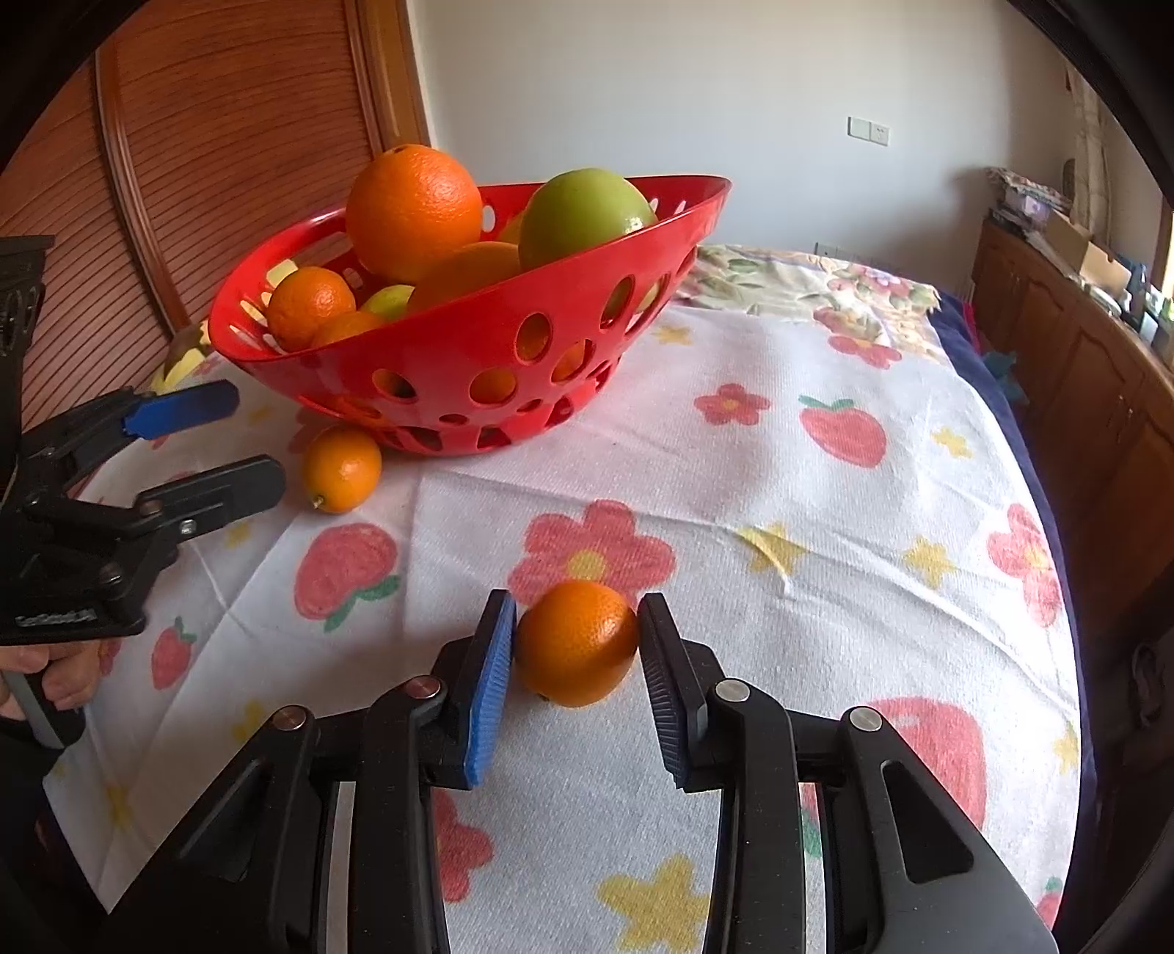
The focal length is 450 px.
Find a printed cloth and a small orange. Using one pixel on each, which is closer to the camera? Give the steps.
Printed cloth: pixel (734, 470), depth ≈ 17.9 cm
Small orange: pixel (577, 643), depth ≈ 10.6 cm
Comparison: 10.6 < 17.9
Closer: small orange
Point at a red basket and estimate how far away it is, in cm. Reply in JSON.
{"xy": [441, 353], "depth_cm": 11.1}
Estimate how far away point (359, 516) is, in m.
0.18
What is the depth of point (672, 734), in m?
0.08
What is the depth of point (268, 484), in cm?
12.3
